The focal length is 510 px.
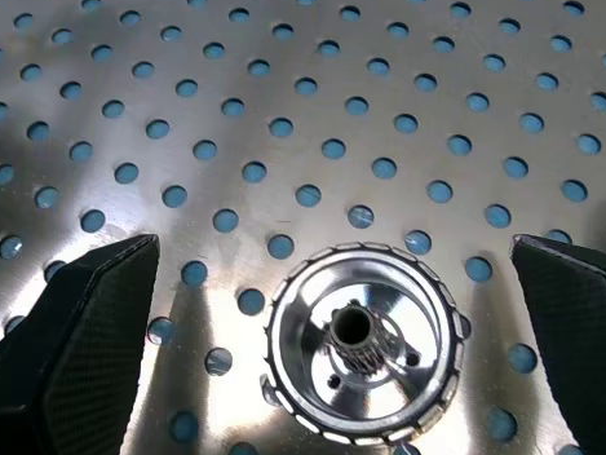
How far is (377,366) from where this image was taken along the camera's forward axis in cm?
11.5

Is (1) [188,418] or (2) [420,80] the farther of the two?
(2) [420,80]

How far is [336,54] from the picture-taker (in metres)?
0.154

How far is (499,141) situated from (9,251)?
0.134 meters

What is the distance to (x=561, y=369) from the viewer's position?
0.088 m

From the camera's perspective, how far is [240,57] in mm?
151

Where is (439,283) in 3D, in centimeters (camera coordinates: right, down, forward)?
(3.2, 1.3, 12.4)

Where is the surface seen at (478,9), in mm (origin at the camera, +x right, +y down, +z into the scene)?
(56, -69, 161)

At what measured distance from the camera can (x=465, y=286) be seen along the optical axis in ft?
0.412

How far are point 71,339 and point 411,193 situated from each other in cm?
9.5

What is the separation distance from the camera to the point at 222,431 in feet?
0.369

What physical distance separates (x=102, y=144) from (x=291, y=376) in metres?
0.082

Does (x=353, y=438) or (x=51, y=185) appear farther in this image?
(x=51, y=185)

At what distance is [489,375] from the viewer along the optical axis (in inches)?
4.64

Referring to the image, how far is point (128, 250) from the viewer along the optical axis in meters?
0.088

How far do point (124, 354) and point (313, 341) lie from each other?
49 mm

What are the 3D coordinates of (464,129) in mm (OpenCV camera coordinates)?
(45, -27, 144)

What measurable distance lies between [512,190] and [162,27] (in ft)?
0.376

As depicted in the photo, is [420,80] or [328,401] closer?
[328,401]

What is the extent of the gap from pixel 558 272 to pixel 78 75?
0.137 meters

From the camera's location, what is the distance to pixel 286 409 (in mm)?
114
